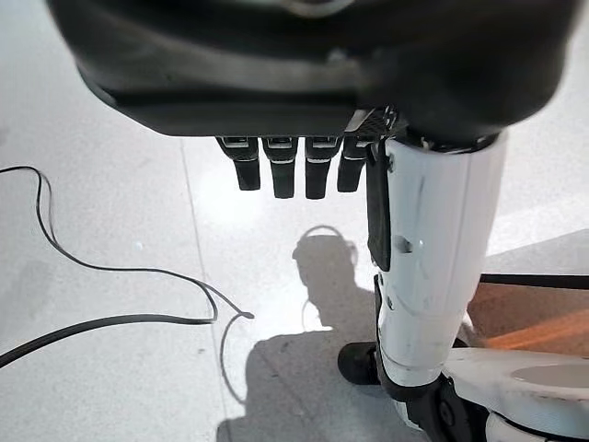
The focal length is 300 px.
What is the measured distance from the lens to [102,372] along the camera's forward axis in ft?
1.57

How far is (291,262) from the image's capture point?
0.50 meters

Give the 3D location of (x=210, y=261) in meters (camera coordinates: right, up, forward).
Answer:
(-0.159, -0.078, 0.517)

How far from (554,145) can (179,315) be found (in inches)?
27.97

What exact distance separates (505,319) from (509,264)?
0.280ft

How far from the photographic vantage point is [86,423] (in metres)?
0.46

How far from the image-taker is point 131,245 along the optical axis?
1.776 ft

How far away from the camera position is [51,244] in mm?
559

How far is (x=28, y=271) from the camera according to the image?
0.55m

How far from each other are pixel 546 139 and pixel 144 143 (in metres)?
0.76

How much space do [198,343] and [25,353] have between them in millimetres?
305

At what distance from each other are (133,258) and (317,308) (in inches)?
13.27

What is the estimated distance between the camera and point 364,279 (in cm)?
48.1

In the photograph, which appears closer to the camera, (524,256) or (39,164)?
(524,256)

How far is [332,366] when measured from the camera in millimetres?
445

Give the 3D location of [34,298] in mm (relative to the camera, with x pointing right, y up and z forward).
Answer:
(-476, -146, 530)

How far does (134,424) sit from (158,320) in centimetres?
14.9

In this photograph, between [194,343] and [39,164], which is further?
[39,164]

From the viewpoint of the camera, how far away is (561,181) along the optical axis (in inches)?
19.97

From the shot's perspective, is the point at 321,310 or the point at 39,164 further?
the point at 39,164

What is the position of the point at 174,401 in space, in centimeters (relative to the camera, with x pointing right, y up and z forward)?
(-19.4, -28.1, 45.4)
